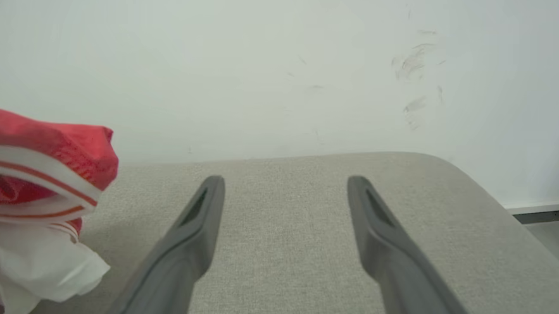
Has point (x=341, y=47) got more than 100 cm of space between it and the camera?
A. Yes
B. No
B.
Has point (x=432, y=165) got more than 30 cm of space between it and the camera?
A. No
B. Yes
B.
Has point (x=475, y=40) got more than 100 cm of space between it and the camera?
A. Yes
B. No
B.
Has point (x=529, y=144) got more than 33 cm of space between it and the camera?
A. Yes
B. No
A.
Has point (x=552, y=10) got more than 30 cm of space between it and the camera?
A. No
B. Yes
B.
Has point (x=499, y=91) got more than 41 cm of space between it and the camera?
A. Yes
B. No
A.
